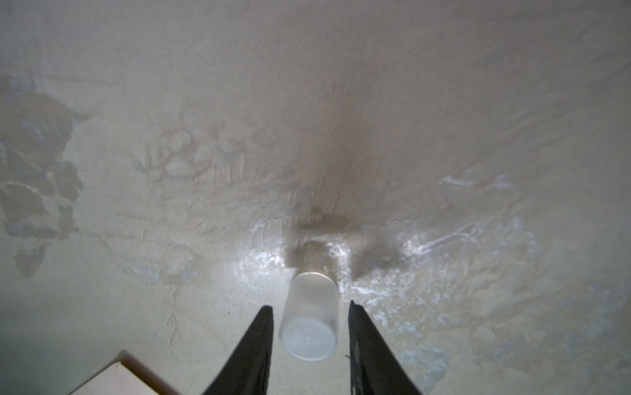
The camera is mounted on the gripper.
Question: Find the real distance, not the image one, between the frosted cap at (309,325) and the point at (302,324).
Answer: 0.3 cm.

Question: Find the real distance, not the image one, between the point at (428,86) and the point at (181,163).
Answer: 10.2 cm.

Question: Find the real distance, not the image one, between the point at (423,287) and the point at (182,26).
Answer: 14.1 cm.

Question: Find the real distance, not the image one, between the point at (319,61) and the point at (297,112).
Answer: 1.8 cm.

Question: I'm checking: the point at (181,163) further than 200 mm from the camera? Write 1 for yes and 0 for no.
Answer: 0

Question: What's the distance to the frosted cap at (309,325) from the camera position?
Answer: 8.8 cm.

